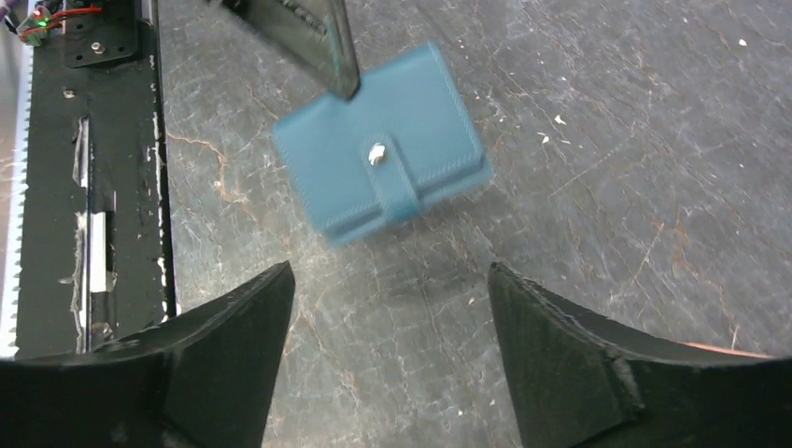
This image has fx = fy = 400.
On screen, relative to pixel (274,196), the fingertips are lower.
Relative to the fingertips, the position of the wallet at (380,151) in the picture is higher.
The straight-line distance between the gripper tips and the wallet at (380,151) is 9 cm.
